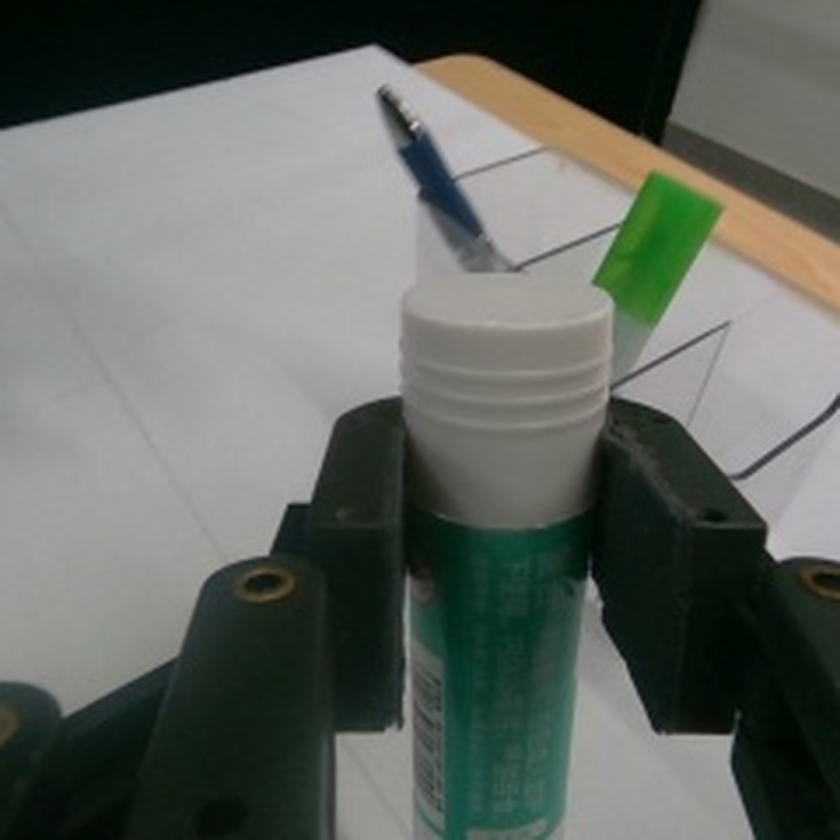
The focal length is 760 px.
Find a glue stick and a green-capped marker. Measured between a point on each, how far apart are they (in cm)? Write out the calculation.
Glue stick: at (498, 579), depth ≈ 9.2 cm
Green-capped marker: at (645, 257), depth ≈ 22.4 cm
Difference across the image ≈ 8.7 cm
Depth difference = 22.4 - 9.2 = 13.2 cm
Total distance = √(difference across the image² + depth difference²) = √(8.7² + 13.2²) = 15.8 cm
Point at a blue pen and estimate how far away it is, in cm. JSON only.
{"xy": [439, 183], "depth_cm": 22.6}
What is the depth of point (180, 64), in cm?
102.2
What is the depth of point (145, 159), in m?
0.443
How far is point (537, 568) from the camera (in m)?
0.092
